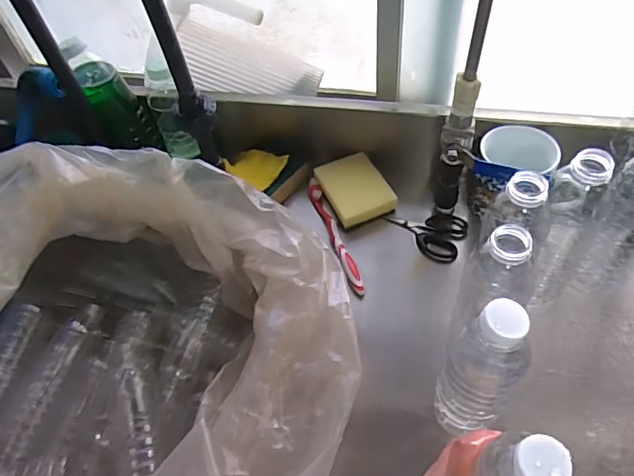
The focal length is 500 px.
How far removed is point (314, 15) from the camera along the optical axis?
2.312 feet

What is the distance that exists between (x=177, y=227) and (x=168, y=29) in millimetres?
219

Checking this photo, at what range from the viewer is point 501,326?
0.331m

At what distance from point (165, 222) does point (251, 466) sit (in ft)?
0.956

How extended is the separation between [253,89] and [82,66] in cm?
21.4

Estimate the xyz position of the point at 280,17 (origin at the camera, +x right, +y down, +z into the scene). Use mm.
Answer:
(-52, -313, 714)

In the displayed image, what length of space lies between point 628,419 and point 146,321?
0.616m

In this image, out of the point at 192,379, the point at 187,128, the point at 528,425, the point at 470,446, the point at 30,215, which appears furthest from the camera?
the point at 192,379

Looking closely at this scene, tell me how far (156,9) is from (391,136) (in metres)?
0.328

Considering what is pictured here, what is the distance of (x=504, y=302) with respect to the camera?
0.337m

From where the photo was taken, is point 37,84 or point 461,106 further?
point 37,84

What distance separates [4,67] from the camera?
87.3cm

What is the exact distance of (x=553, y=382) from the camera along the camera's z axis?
51.1 cm

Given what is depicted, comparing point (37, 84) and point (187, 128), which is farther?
point (37, 84)

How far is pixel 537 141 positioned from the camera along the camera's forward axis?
23.14 inches

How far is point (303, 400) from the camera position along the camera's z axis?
495 mm

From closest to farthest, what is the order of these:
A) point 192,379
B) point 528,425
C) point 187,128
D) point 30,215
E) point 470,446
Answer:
point 470,446 < point 528,425 < point 30,215 < point 187,128 < point 192,379

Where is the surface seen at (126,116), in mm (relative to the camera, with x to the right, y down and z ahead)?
(-256, -164, 682)

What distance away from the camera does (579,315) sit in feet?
1.838

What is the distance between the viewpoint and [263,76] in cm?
71.4

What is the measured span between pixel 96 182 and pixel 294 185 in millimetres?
252

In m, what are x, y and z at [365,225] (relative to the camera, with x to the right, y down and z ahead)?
(0.064, -0.017, 0.660)
